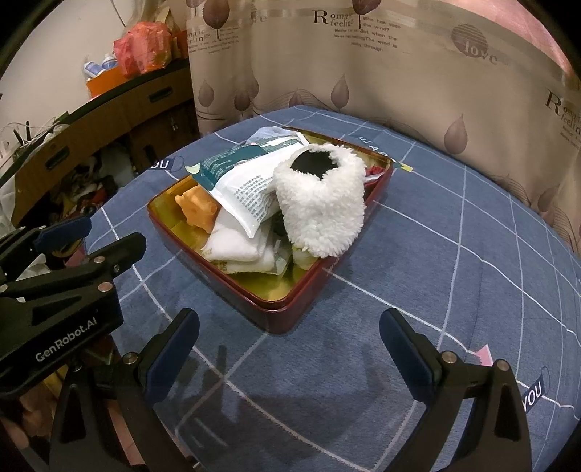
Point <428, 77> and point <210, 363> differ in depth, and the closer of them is point <210, 363>.
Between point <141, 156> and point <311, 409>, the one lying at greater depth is point <141, 156>.
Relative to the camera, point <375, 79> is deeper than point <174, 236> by 0.191 m.
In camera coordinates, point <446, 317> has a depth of 0.156 m.
